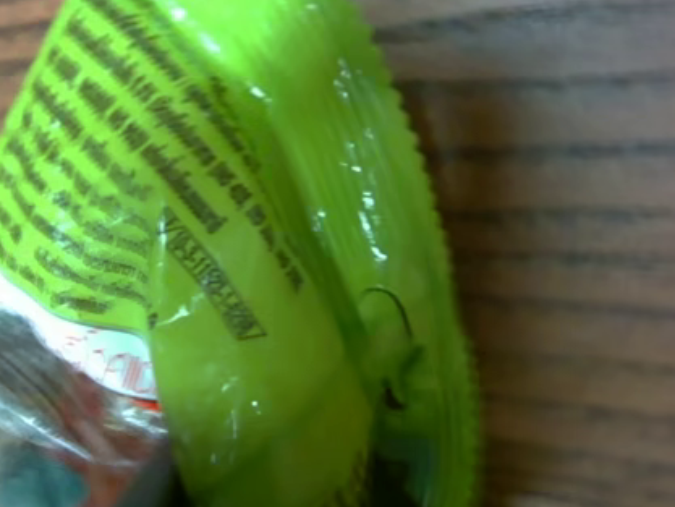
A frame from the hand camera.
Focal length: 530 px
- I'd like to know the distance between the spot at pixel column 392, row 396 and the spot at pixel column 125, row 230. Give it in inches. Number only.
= 1.8
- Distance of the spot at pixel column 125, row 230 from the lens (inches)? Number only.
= 2.8
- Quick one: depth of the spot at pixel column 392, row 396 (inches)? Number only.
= 3.2
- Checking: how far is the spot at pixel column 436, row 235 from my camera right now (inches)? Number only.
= 3.1
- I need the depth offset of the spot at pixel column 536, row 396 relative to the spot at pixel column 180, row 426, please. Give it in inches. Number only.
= 0.9
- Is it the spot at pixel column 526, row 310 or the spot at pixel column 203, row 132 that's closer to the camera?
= spot at pixel column 203, row 132
